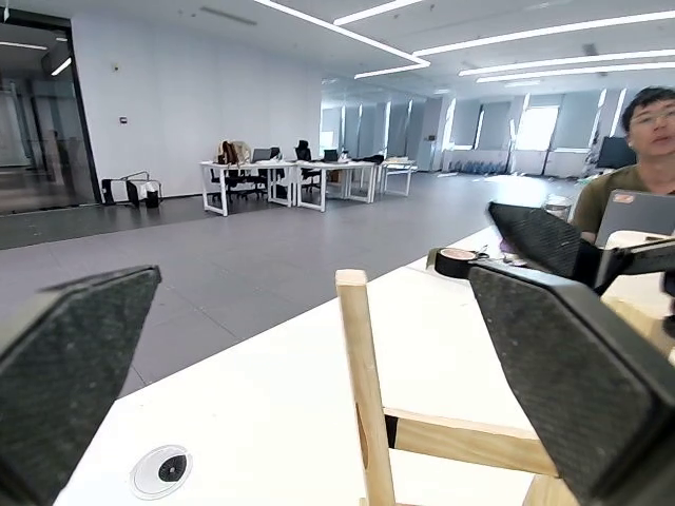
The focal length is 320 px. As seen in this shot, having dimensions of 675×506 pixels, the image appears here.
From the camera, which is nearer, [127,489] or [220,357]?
[127,489]

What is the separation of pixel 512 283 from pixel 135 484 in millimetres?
384

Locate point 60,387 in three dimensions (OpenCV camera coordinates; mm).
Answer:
(-47, 21, 54)

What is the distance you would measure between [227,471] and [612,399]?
36.2cm

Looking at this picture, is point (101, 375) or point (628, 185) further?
point (628, 185)

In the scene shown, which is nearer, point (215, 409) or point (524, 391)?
point (524, 391)

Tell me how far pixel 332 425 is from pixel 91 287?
0.368m

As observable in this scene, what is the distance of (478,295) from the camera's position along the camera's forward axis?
8.5 centimetres

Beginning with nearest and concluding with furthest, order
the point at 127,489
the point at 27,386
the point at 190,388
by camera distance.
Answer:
the point at 27,386, the point at 127,489, the point at 190,388

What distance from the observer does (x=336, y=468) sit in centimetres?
33.0

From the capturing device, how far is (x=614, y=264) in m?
0.169

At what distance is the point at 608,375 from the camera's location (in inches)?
1.91

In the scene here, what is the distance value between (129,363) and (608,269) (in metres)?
0.216

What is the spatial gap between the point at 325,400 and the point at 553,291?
40.1cm

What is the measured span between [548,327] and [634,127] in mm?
1281

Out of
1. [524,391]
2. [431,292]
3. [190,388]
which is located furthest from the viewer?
[431,292]

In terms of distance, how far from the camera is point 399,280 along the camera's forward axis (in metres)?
0.823

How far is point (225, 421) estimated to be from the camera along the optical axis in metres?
0.379

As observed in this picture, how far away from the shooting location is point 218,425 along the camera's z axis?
0.373 metres

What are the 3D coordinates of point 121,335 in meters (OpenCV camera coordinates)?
(-0.050, 0.016, 0.075)

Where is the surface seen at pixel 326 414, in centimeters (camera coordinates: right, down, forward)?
(-1.4, 18.2, 39.6)

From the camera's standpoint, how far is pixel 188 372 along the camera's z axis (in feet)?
1.495

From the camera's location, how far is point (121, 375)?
75 millimetres
